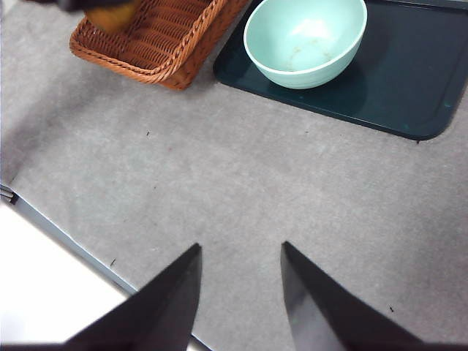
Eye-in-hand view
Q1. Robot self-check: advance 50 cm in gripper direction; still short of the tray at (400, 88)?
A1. no

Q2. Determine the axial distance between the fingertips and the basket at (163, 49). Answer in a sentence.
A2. The along-axis distance from the fingertips to the basket at (163, 49) works out to 38.6 cm.

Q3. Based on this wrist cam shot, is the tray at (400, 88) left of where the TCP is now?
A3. no

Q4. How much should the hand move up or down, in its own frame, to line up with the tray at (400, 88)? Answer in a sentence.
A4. The gripper's vertical error to the tray at (400, 88), expressed in its own frame, is 3.3 cm up.

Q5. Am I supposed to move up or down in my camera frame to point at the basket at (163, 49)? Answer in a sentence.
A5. In the gripper's camera frame, the direction toward the basket at (163, 49) is up.

